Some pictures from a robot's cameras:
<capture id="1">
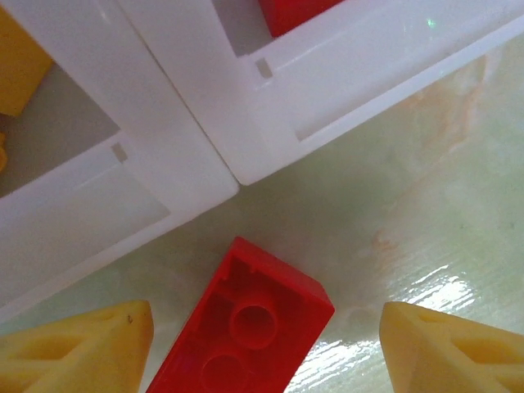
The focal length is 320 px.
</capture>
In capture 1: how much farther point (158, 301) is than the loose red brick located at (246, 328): 20mm.
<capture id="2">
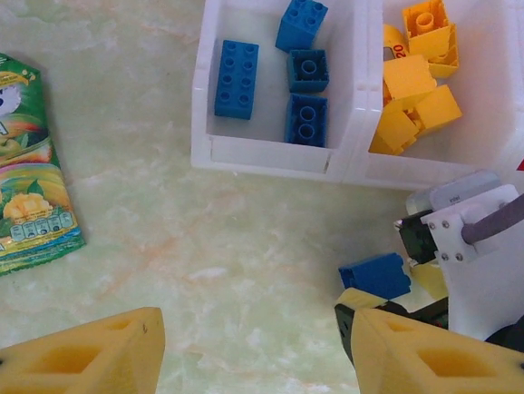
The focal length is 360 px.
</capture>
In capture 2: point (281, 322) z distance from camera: 286mm.
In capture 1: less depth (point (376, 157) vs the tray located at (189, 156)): The tray located at (189, 156).
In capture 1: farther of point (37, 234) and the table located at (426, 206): The table located at (426, 206).
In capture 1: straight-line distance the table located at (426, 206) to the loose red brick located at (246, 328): 69mm.
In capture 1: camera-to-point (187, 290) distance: 107mm.
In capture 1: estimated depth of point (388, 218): 105mm.
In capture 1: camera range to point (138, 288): 107mm.
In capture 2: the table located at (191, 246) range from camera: 290mm.
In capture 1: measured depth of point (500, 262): 107mm.
